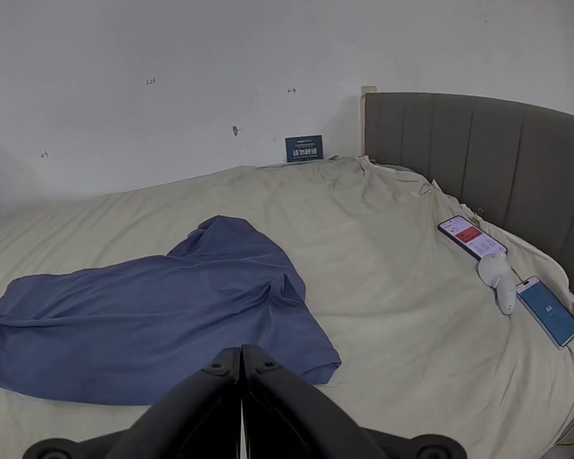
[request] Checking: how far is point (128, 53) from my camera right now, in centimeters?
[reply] About 85.7 cm from the camera.
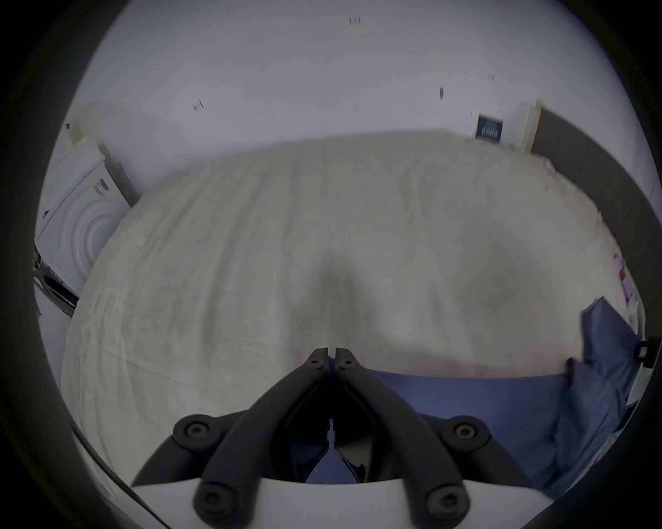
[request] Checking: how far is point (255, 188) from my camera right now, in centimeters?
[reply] About 40.7 cm from the camera.
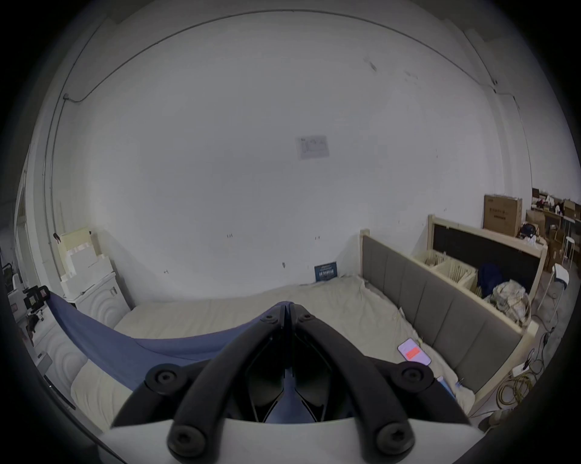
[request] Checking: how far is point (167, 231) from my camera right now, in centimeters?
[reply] About 109.5 cm from the camera.
